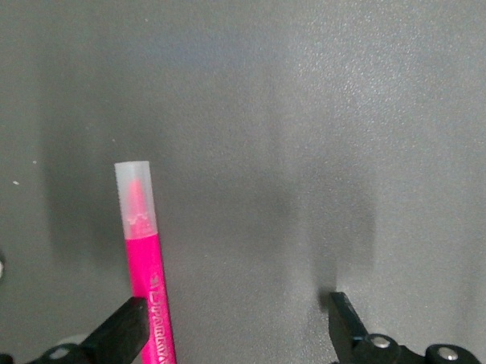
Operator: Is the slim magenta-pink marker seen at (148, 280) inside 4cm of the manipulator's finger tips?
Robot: No.
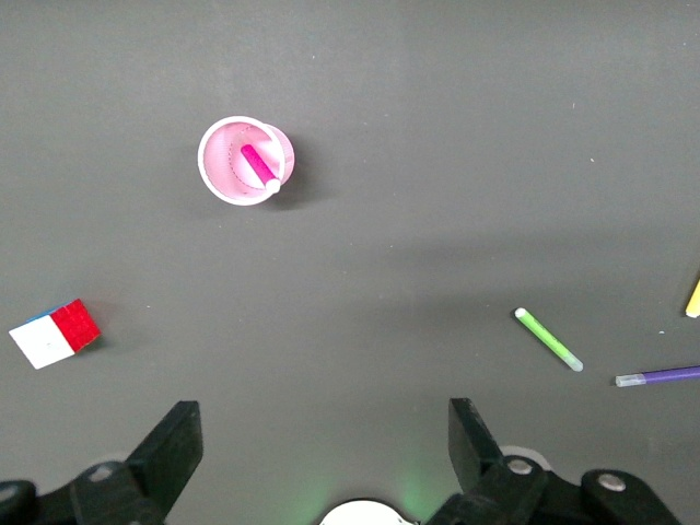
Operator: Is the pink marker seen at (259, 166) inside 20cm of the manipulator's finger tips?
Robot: No.
